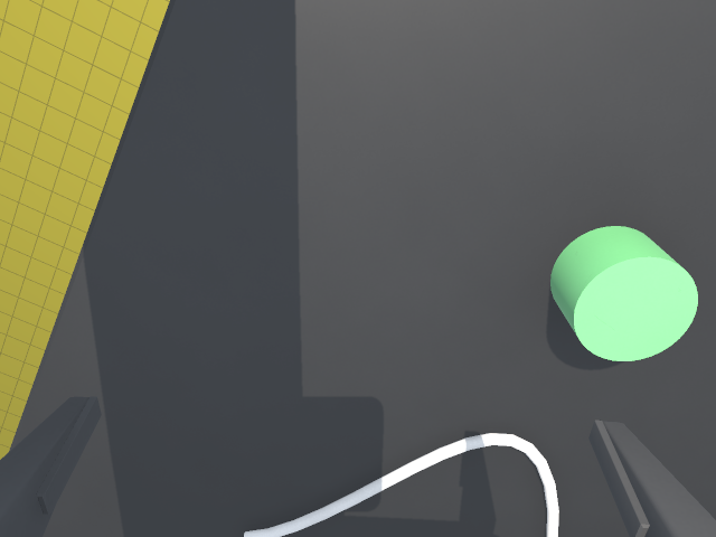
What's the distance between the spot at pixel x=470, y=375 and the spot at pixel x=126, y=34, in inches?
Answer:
33.5 inches.
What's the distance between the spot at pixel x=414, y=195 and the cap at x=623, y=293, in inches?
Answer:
2.9 inches.
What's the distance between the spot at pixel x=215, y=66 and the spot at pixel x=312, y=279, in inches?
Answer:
3.2 inches.
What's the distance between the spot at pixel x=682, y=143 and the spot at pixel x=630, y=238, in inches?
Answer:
1.4 inches.
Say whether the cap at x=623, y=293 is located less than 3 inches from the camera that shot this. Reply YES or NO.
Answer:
NO.
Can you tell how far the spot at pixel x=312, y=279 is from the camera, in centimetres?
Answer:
22.3 centimetres.
